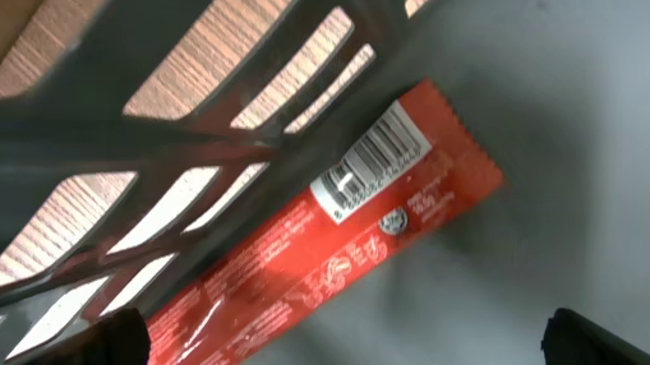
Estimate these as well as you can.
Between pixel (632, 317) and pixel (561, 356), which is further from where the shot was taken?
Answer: From the camera's viewpoint, the farther of pixel (561, 356) and pixel (632, 317) is pixel (632, 317).
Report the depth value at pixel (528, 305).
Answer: The range from the camera to pixel (528, 305) is 5.4 inches.
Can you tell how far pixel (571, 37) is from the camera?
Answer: Pixel (571, 37) sits 4.7 inches from the camera.
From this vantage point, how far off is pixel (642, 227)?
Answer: Looking through the camera, pixel (642, 227) is about 5.0 inches away.
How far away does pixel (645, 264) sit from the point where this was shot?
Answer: The camera depth at pixel (645, 264) is 5.1 inches.
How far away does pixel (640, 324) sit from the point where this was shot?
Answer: The distance between the camera and pixel (640, 324) comes out to 5.2 inches.
